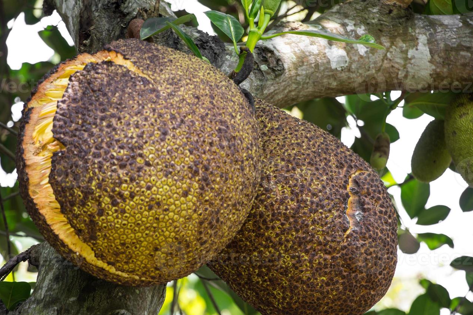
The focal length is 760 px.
Would you mind estimating how wide the jackfruit located at (138, 161) is?
Answer: 0.228 m.
Is it the green leaf located at (330, 37) or the thin twig located at (2, 209) that's closer to the camera?
Answer: The green leaf.
how long is the thing, the green leaf located at (330, 37)
Answer: 0.129 m.
